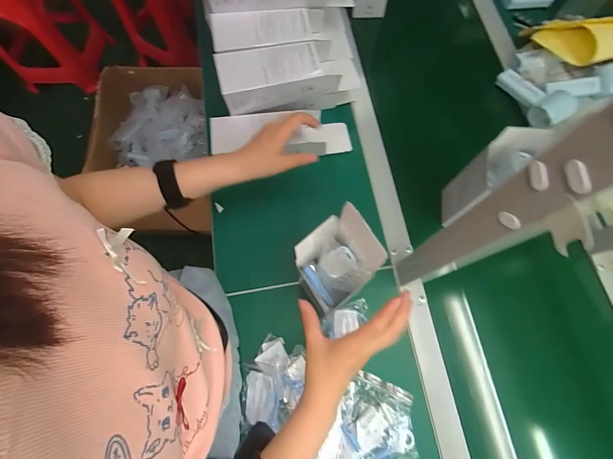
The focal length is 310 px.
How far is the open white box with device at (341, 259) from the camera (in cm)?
35.5
